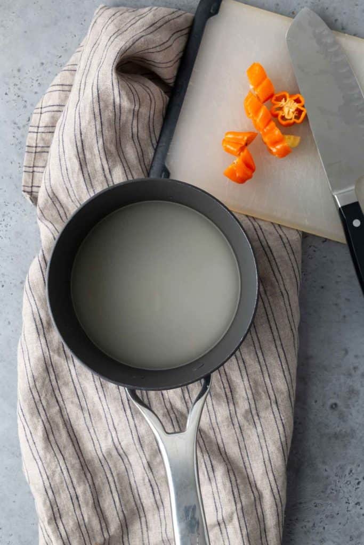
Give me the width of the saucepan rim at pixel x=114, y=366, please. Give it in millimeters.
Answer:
172 mm
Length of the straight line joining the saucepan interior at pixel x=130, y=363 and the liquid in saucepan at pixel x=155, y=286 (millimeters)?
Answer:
70 mm
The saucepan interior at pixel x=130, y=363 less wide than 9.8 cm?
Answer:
No
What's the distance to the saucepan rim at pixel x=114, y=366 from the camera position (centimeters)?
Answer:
70.5 cm
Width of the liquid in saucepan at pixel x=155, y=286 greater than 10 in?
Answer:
No
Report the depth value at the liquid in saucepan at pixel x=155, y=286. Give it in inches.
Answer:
28.0 in
